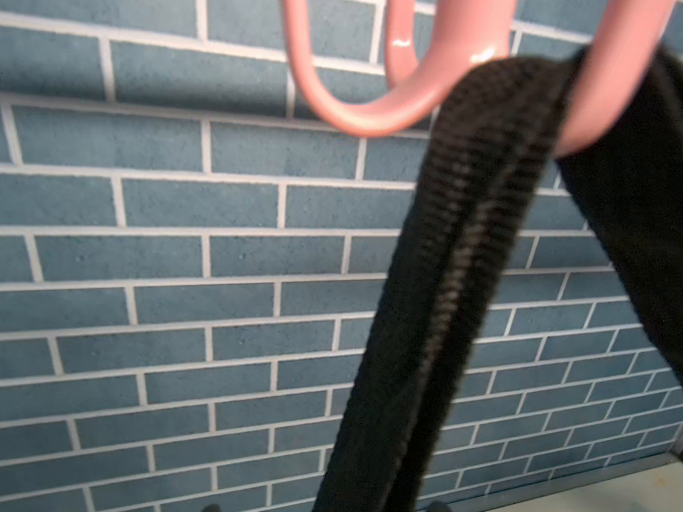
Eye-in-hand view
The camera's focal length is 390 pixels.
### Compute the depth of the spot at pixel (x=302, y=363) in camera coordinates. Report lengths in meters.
Approximately 0.39 m

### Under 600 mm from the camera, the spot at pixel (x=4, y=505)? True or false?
True

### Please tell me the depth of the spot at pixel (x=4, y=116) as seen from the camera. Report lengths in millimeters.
Approximately 250 mm

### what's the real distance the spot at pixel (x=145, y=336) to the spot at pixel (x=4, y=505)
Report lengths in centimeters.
Approximately 21 cm

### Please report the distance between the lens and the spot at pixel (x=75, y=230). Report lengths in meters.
Approximately 0.28 m

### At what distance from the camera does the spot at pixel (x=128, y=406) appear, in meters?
Approximately 0.34 m

